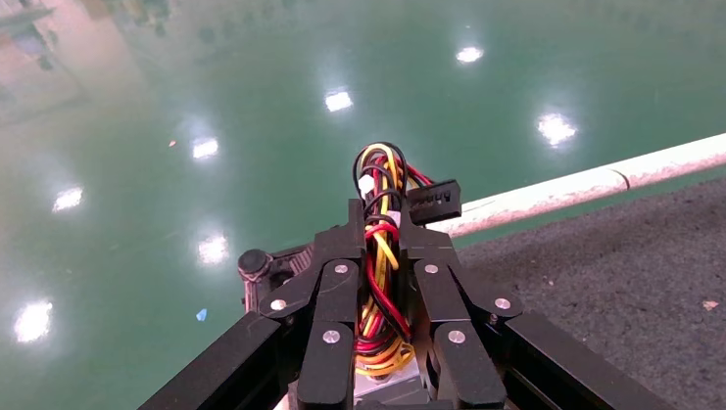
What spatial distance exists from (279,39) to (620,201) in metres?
0.63

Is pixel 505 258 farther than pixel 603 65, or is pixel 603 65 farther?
pixel 603 65

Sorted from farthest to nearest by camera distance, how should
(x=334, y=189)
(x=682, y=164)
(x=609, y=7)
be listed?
(x=609, y=7)
(x=334, y=189)
(x=682, y=164)

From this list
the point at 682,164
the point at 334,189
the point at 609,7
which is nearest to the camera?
the point at 682,164

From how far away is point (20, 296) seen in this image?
45.2cm

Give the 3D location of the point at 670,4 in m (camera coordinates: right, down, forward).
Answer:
(0.468, -0.306, 0.665)

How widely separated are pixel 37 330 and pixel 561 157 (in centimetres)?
57.8

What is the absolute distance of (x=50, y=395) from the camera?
14.35 inches

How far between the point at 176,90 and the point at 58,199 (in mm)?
264

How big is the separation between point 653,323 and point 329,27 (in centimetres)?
68.6

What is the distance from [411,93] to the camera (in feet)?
1.98

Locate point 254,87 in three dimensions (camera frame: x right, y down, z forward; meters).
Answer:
(-0.176, -0.190, 0.687)

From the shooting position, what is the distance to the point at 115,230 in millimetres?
503

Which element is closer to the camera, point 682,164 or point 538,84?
point 682,164

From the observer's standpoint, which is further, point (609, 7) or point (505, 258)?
point (609, 7)

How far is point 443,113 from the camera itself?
0.56 meters

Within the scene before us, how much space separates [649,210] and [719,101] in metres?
0.20

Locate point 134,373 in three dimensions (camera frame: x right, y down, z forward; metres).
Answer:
(-0.203, 0.150, 0.368)

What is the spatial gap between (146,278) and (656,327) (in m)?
0.47

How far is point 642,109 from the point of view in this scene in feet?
1.67

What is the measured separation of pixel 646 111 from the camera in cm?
50.5

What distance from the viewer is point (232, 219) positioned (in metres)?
0.48

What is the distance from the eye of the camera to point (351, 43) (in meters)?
0.74
